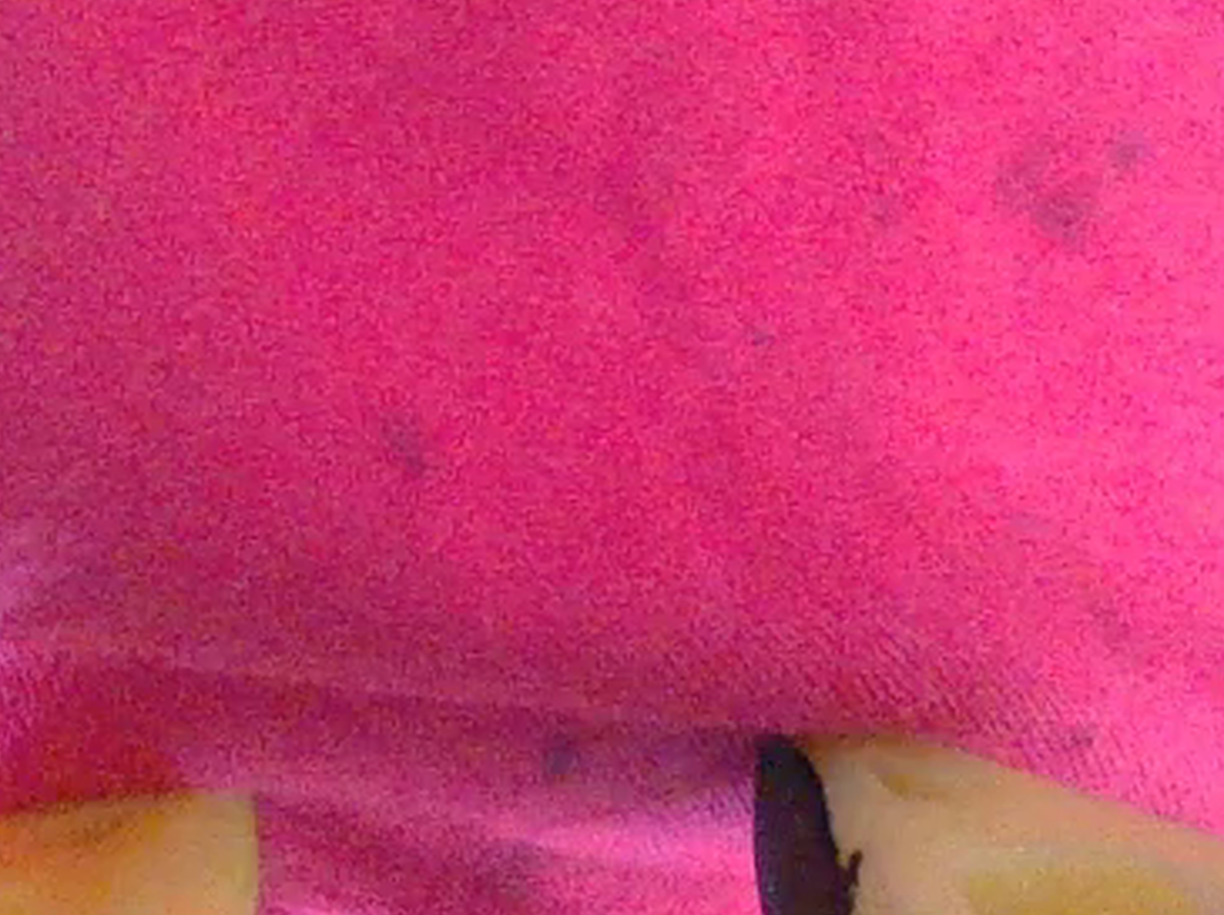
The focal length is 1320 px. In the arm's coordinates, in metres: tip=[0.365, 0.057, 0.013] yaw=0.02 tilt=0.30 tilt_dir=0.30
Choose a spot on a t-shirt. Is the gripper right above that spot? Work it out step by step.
T-shirt: at (689, 159)
Spot straight below the gripper: (486, 782)
Error right in the image ≈ 0.014 m
Error up in the image ≈ 0.045 m
Image right, in the arm's axes = (cos(yaw), sin(yaw)) = (cos(0.02), sin(0.02)) = (1.000, 0.020)
Image up, in the arm's axes = (-sin(yaw), cos(yaw)) = (-0.020, 1.000)
Move = error right · image right + error up · image up = 0.014 · (1.000, 0.020) + 0.045 · (-0.020, 1.000) = (0.013, 0.045) m
Target = tip + move = (0.365, 0.057) + (0.013, 0.045) = (0.378, 0.102) m
Distance to move = √(0.013² + 0.045²) = 0.047 m
Lined up (within 0.02 m)? 0.047 ≥ 0.02, so no
